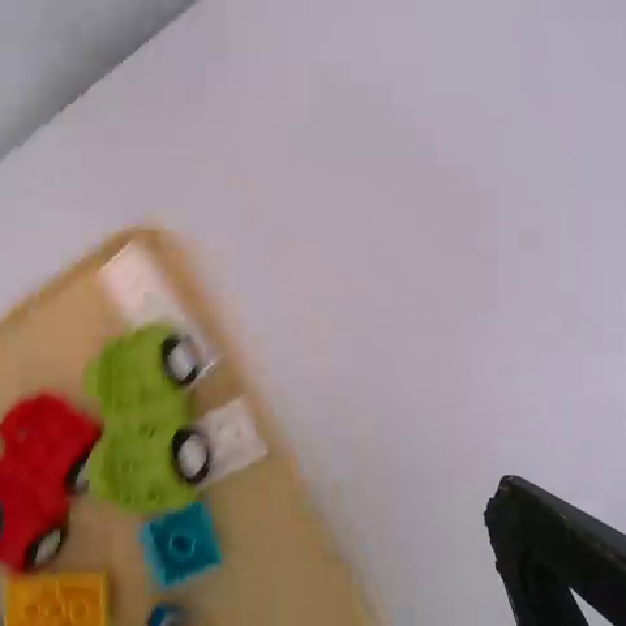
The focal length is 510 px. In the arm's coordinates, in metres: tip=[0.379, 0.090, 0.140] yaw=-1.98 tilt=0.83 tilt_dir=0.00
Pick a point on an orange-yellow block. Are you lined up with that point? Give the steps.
Orange-yellow block: at (59, 597)
Where the gripper would land if it went straight down: (384, 480)
Gap right in the image ~ -0.167 m
Gap up in the image ~ -0.059 m
Image right, in the arm's axes = (cos(yaw), sin(yaw)) = (cos(-1.98), sin(-1.98)) = (-0.398, -0.917)
Image up, in the arm's axes = (-sin(yaw), cos(yaw)) = (0.917, -0.398)
Move = gap right * image right + gap up * image up = -0.167 * (-0.398, -0.917) + (-0.059) * (0.917, -0.398) = (0.012, 0.177) m
New position = tip + move = (0.379, 0.090) + (0.012, 0.177) = (0.391, 0.267) m
Distance to move = sqrt(0.012**2 + 0.177**2) = 0.177 m
Lined up (within 0.02 m)? 0.177 >= 0.02, so no
